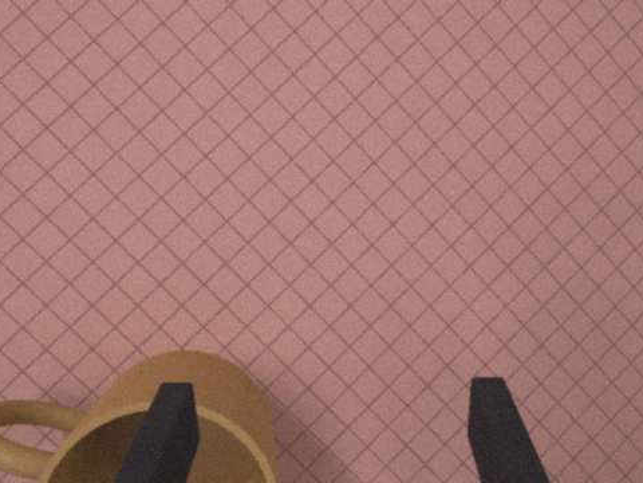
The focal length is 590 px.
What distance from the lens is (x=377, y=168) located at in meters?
0.28

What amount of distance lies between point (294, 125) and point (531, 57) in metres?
0.12

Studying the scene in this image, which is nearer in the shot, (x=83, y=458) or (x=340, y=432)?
(x=83, y=458)

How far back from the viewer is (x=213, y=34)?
27.2 cm

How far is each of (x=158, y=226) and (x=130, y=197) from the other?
0.059 ft

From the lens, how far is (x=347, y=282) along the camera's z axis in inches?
11.17

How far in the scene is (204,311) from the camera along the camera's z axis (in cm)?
27.6

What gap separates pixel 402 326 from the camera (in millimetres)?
288

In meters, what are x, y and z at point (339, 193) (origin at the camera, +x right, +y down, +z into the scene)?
(0.009, -0.023, 0.281)

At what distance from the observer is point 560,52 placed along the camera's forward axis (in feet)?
0.96

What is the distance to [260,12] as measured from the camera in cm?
27.4

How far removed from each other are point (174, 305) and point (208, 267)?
0.02 meters

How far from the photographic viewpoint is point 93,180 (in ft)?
0.88

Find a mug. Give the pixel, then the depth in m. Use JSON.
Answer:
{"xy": [111, 440], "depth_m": 0.270}

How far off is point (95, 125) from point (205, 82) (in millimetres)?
53

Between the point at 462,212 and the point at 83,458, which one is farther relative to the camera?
the point at 462,212

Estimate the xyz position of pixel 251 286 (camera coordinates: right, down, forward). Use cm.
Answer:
(-3.3, 2.1, 27.8)
